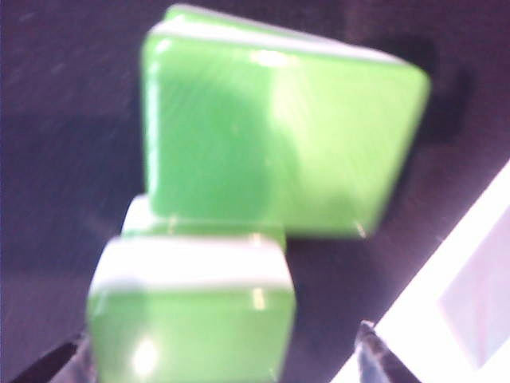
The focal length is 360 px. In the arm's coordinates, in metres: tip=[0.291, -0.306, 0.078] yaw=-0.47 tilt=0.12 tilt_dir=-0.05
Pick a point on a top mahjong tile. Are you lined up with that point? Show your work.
Top mahjong tile: pixel (192, 331)
Where the gripper would land: (226, 337)
Gap right in the picture ≈ -0.007 m
Gap up in the picture ≈ 0.012 m
Picture right, in the arm's axes = (cos(yaw), sin(yaw)) = (cos(-0.47), sin(-0.47)) = (0.892, -0.453)
Picture up, in the arm's axes = (-sin(yaw), cos(yaw)) = (0.453, 0.892)
Move = gap right × picture right + gap up × picture up = -0.007 × (0.892, -0.453) + 0.012 × (0.453, 0.892) = (-0.001, 0.014) m
Target = tip + move = (0.291, -0.306) + (-0.001, 0.014) = (0.290, -0.292) m
Distance to move = √((-0.001)² + 0.014²) = 0.014 m
Lined up (within 0.02 m)? 0.014 < 0.02, so yes
